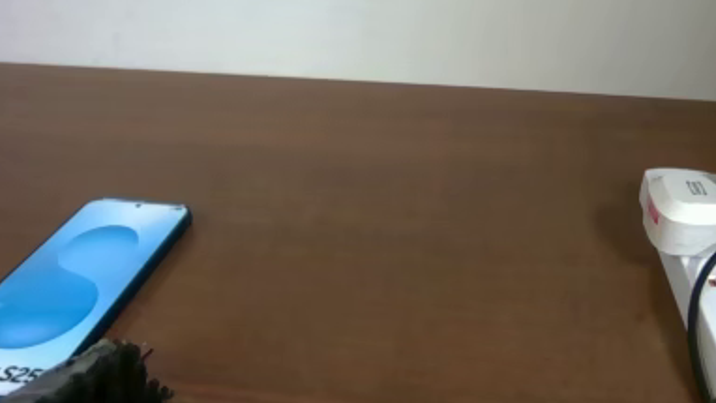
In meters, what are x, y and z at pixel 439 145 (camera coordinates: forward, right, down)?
(0.509, 0.070, -0.048)

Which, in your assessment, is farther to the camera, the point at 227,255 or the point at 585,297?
the point at 227,255

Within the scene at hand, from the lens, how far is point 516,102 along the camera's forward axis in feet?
1.898

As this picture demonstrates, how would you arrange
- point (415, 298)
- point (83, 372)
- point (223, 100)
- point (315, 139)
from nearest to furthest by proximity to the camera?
point (83, 372) → point (415, 298) → point (315, 139) → point (223, 100)

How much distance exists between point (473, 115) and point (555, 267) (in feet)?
0.726

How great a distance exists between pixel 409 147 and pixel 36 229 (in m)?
0.271

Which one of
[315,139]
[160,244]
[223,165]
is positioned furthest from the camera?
[315,139]

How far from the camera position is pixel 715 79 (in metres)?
0.558

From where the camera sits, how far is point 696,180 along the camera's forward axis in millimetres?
339

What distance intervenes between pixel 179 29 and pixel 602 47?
16.76 inches

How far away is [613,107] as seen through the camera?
566 mm

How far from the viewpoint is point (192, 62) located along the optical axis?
652mm

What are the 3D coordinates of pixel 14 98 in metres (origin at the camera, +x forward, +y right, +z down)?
(0.606, -0.317, -0.098)

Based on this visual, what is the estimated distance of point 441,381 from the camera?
12.08 inches

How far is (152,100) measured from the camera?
598mm

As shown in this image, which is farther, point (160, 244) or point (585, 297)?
point (160, 244)

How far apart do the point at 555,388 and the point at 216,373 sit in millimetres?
168

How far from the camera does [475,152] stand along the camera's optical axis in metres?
0.498

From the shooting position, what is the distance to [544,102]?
577 millimetres

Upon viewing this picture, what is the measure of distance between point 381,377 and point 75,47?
528 millimetres

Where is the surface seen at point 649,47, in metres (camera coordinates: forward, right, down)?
(0.555, 0.286, -0.150)

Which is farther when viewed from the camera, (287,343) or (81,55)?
(81,55)

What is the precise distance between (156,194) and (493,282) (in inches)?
9.87
